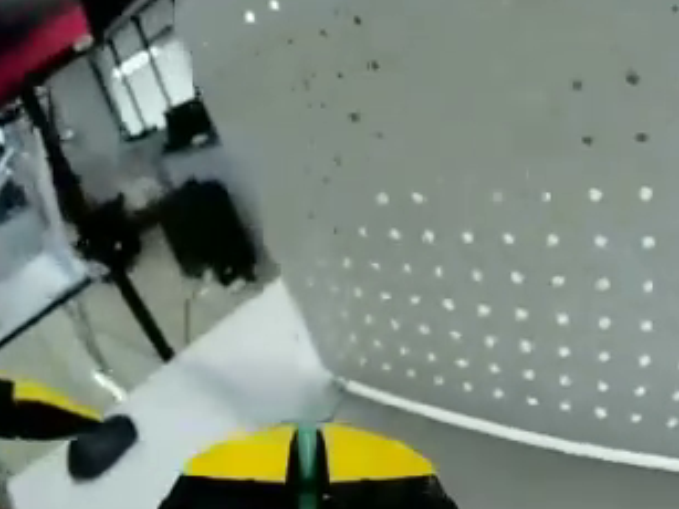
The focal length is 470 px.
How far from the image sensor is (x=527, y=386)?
0.295m

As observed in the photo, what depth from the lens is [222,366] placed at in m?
0.554

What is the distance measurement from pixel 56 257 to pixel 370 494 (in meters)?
0.870

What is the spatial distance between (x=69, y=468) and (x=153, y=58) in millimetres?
5480

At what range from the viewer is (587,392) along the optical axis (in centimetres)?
26.4

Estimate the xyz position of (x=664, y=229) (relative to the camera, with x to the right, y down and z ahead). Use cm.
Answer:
(15.3, -0.8, 18.1)

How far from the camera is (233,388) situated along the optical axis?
507 mm

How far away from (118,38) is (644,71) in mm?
6171

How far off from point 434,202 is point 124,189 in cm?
517.2

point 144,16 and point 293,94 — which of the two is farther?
point 144,16

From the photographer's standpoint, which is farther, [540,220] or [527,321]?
[527,321]

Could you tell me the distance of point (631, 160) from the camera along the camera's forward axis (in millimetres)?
176

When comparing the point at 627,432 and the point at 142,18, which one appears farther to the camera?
the point at 142,18

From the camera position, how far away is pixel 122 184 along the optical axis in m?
4.757

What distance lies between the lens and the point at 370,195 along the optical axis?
290mm

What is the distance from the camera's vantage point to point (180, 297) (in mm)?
2762

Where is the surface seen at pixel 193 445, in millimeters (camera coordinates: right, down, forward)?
(-144, 198, 435)

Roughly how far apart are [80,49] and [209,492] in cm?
62.1

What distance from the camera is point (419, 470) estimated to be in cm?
8.8

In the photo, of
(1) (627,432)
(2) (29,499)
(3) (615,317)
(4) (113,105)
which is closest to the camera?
(3) (615,317)

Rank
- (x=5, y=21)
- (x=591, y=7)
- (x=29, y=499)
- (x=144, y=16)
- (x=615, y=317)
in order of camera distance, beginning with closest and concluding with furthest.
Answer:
(x=591, y=7) → (x=615, y=317) → (x=29, y=499) → (x=5, y=21) → (x=144, y=16)

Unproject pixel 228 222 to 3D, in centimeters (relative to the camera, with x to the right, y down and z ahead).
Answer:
(-63.5, -18.0, 264.9)

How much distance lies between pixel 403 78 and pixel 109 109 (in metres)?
5.846
